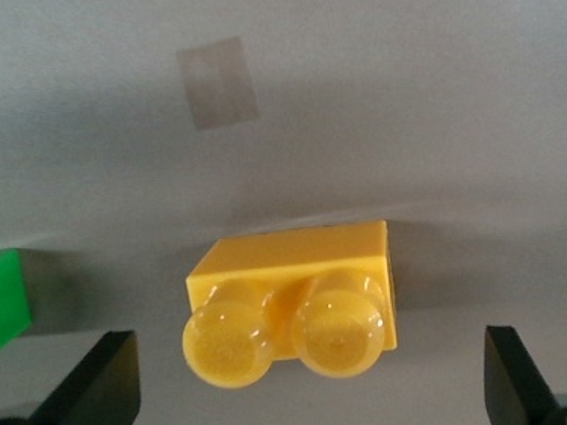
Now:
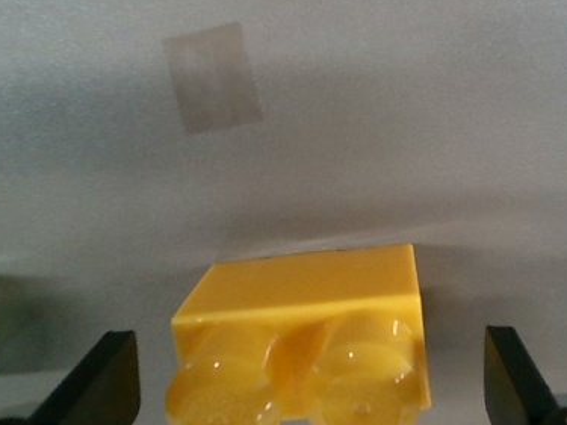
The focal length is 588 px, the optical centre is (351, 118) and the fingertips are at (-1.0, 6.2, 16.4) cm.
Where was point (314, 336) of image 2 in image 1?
[300, 289]
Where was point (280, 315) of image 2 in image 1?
[273, 273]
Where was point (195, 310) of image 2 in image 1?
[205, 272]
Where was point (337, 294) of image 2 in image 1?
[320, 257]
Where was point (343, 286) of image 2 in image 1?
[325, 251]
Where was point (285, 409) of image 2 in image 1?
[278, 347]
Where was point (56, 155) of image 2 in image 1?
[88, 148]
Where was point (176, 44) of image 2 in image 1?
[187, 55]
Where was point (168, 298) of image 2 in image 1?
[182, 267]
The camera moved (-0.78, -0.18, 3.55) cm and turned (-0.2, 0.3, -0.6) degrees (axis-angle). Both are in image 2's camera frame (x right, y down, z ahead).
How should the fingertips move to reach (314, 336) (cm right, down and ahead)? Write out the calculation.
Same point in image 1: (300, 289)
Lens distortion: small
Corrected for the turn = (300, 289) rotated by (0.2, -0.3, 0.6) degrees = (295, 286)
Disparity in y = 286 - 336 = -50 px
Pixels from centre = 286 - 118 = 168 px
Depth = (focal length * move down - pixels from centre * move ahead) / disparity = (588 * (-0.18) - 168 * 3.55) / (-50) = (-105.84 - 596.4) / (-50) = -702.24 / (-50) = 14.0 cm
Right of the camera = (x - centre x) * depth / focal length = (314 - 351) * 14.0 / 588 = -0.9 cm
Down from the camera = (y - centre y) * depth / focal length = (336 - 118) * 14.0 / 588 = 5.2 cm
Offset = (right, down, depth) - fingertips = (-0.9, 5.2, 14.0) - (-1.0, 6.2, 16.4) = (0.1, -1.0, -2.4) cm
If I closed now, would that point be between the fingertips? maybe
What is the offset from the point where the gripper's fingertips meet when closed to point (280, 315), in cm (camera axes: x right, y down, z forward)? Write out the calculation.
Same point in image 1: (273, 273)
Lens distortion: small
Corrected for the turn = (273, 273) rotated by (0.2, -0.3, 0.6) degrees = (268, 270)
Disparity in y = 270 - 315 = -45 px
Pixels from centre = 270 - 118 = 152 px
Depth = (focal length * move down - pixels from centre * move ahead) / disparity = (588 * (-0.18) - 152 * 3.55) / (-45) = (-105.84 - 539.6) / (-45) = -645.44 / (-45) = 14.3 cm
Right of the camera = (x - centre x) * depth / focal length = (280 - 351) * 14.3 / 588 = -1.7 cm
Down from the camera = (y - centre y) * depth / focal length = (315 - 118) * 14.3 / 588 = 4.8 cm
Offset = (right, down, depth) - fingertips = (-1.7, 4.8, 14.3) - (-1.0, 6.2, 16.4) = (-0.7, -1.4, -2.1) cm
If I closed now, would that point be between the fingertips? maybe
